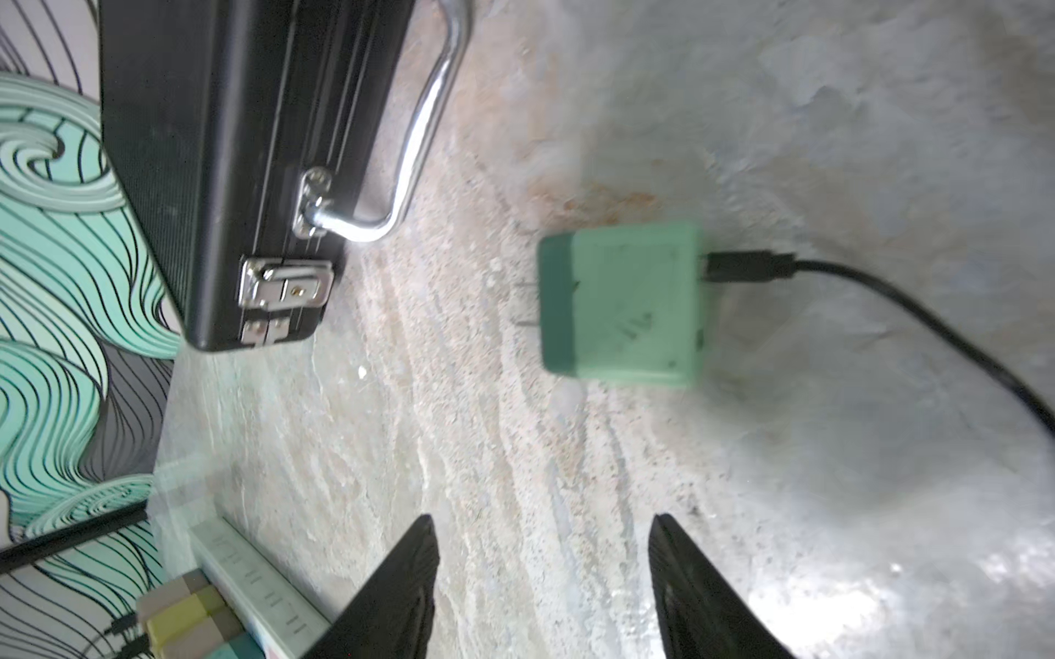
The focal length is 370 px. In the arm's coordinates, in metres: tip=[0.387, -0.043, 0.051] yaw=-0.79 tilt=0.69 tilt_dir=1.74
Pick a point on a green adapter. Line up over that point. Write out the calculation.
Green adapter: pixel (623, 308)
Where the gripper would land: (612, 464)
Error right in the picture: about 0.013 m
Error up in the picture: about 0.055 m
Picture right, in the arm's axes = (cos(yaw), sin(yaw)) = (cos(-0.79), sin(-0.79)) = (0.704, -0.710)
Picture up, in the arm's axes = (-sin(yaw), cos(yaw)) = (0.710, 0.704)
Move = error right * picture right + error up * picture up = 0.013 * (0.704, -0.710) + 0.055 * (0.710, 0.704) = (0.048, 0.029) m
Target = tip + move = (0.387, -0.043) + (0.048, 0.029) = (0.435, -0.014) m
Length of the move = sqrt(0.048^2 + 0.029^2) = 0.056 m
Already lined up (within 0.02 m)? 0.056 >= 0.02, so no
